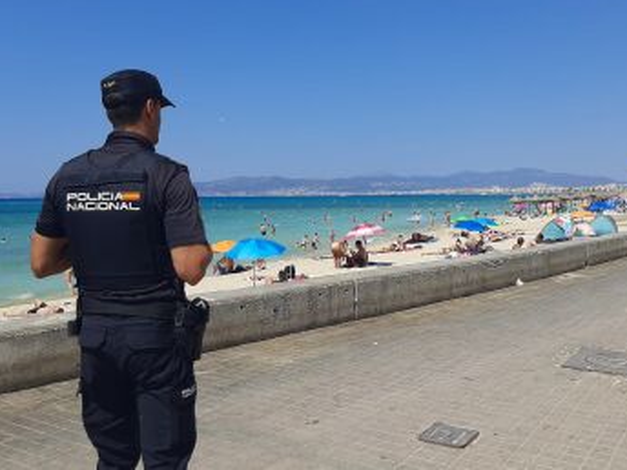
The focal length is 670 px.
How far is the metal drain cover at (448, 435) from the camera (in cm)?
430.5
